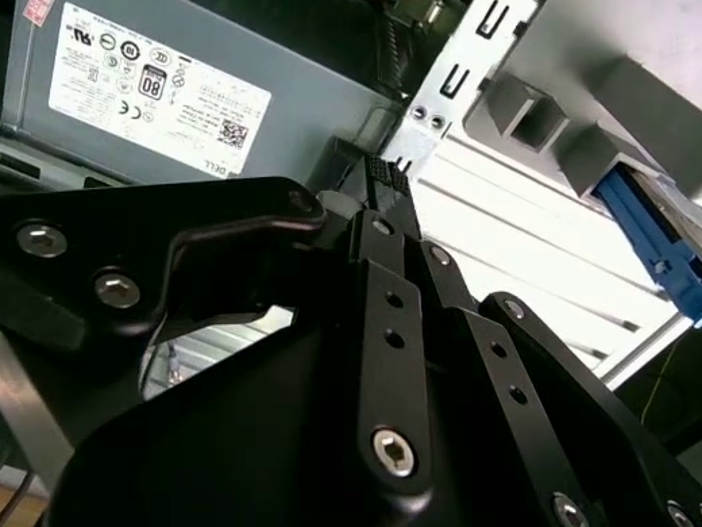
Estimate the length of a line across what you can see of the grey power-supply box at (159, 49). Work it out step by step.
Actual size ≈ 13.3 cm
Opposite edges: (12, 31), (375, 76)
Apparent size = sqrt((375 - 12)^2 + (76 - 31)^2) = 366 px
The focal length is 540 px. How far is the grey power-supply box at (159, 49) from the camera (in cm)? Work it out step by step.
Depth = focal length * actual size / apparent size = 540 * 13.3 / 366 = 19.6 cm
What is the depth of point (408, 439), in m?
0.067
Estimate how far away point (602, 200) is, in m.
0.337
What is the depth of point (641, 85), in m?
0.304
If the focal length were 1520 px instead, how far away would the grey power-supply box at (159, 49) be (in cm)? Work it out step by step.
Depth = focal length * actual size / apparent size = 1520 * 13.3 / 366 = 55.2 cm
